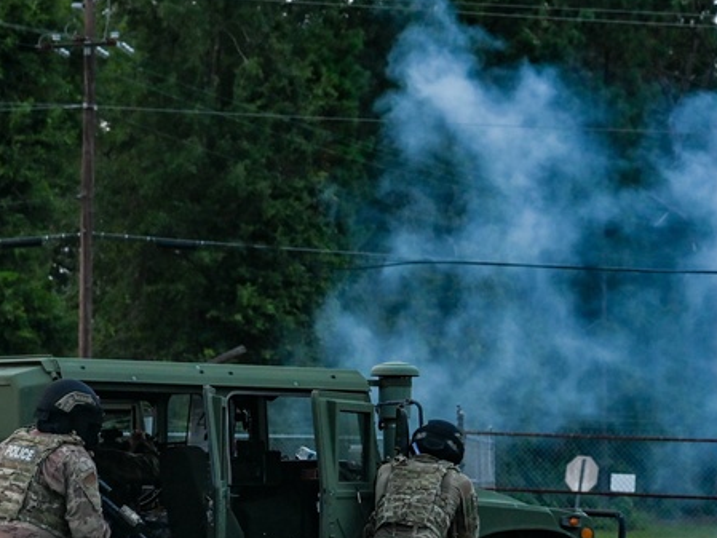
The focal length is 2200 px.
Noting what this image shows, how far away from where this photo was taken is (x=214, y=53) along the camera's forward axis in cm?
5170

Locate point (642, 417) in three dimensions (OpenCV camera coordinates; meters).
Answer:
(6.68, 3.49, 51.52)

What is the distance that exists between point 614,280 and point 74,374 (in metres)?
41.0

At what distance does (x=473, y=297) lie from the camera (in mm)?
48825

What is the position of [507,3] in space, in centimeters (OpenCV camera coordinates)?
(363, -646, 5389)

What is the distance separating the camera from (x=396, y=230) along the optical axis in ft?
165

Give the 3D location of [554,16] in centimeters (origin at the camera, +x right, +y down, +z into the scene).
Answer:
(488, -627, 5484)

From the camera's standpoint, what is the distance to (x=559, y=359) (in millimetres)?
50018

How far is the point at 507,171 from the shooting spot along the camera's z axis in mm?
49493

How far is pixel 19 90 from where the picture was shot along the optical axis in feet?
166

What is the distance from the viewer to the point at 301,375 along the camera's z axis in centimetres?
1175

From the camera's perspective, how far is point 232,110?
1974 inches

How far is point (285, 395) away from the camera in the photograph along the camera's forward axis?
11.7 metres

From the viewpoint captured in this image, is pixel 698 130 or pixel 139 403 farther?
pixel 698 130

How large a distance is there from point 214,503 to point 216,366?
0.79 m

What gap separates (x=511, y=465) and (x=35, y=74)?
1452 cm

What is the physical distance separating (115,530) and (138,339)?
4062cm

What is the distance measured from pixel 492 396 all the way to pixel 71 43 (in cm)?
1630

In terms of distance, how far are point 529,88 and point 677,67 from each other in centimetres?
799

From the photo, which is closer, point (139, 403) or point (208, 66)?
point (139, 403)
